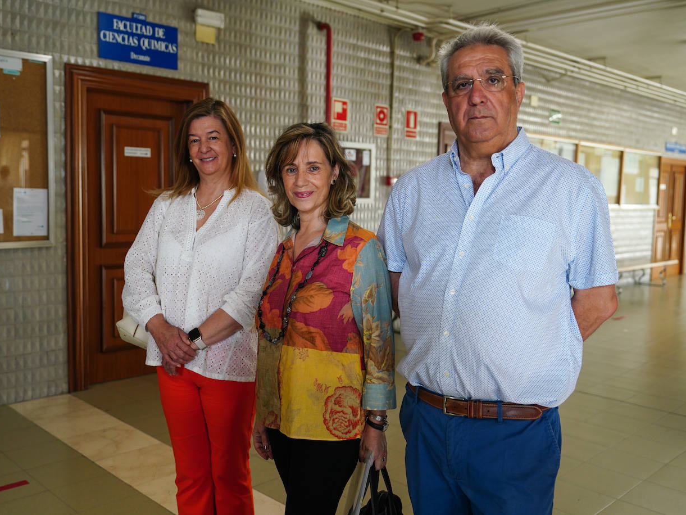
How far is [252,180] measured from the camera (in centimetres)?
260

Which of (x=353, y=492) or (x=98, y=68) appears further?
(x=98, y=68)

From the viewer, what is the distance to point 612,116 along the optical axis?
11.7m

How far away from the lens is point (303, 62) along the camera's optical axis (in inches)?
252

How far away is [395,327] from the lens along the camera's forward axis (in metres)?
7.45

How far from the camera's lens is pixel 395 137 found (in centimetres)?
757

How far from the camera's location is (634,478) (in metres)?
3.65

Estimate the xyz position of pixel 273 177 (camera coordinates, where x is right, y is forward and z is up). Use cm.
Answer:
(-24, 216, 27)

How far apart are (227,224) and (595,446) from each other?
117 inches

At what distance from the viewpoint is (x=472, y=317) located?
5.62ft

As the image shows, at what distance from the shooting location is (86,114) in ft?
16.2

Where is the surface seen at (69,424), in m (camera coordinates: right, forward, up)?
(-1.85, 4.26, -1.13)

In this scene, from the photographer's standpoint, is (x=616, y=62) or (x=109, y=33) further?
(x=616, y=62)

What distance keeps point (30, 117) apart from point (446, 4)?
445 cm

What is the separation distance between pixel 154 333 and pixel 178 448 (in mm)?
454

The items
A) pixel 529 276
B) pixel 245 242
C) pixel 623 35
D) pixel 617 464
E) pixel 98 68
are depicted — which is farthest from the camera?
pixel 623 35

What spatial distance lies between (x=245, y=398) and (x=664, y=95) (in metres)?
12.0

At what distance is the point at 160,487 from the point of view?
335 centimetres

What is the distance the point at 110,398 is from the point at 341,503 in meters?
2.39

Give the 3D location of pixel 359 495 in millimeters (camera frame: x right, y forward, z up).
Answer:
(49, 1860, -695)

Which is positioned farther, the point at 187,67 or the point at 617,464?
the point at 187,67

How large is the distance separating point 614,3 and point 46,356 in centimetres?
634

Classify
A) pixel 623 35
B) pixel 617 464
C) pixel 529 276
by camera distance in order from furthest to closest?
pixel 623 35
pixel 617 464
pixel 529 276
